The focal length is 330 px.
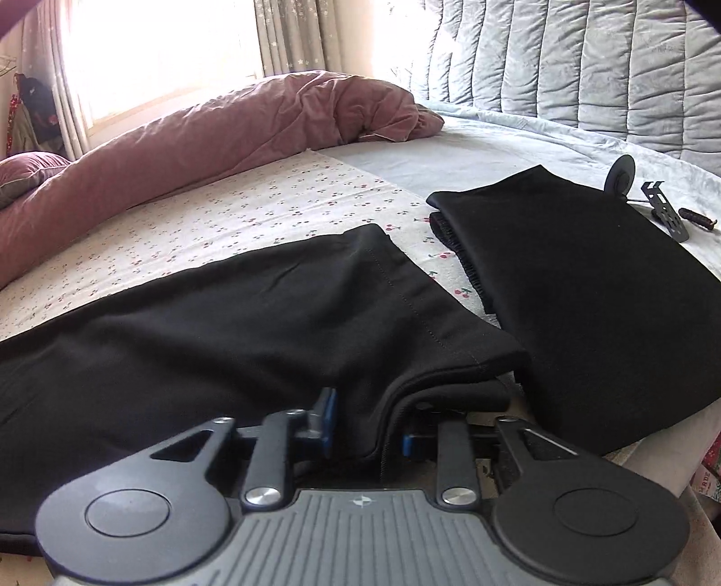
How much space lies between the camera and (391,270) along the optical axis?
203 millimetres

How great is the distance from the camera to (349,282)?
0.20 metres

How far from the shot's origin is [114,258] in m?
0.36

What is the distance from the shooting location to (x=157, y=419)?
130 mm

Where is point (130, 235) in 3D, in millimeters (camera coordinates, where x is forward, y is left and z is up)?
(433, 381, 134)

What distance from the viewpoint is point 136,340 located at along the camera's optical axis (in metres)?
0.19

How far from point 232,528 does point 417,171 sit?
0.48 meters

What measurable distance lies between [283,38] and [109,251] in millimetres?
2187

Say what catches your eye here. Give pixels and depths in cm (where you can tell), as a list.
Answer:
- quilted grey headboard [586,68]
- pants [271,325]: 19.0 cm

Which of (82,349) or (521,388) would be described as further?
(82,349)

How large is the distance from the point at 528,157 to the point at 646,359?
52.2 cm

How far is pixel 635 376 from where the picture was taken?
0.12m

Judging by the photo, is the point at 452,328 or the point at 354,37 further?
the point at 354,37

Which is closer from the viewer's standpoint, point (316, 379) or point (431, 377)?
point (431, 377)

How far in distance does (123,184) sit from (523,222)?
70.5 cm

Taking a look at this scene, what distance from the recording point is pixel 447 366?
11.1 centimetres

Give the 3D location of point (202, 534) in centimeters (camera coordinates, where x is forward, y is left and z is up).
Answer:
(4.2, 2.7, -3.6)

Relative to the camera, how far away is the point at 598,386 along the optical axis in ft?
0.40
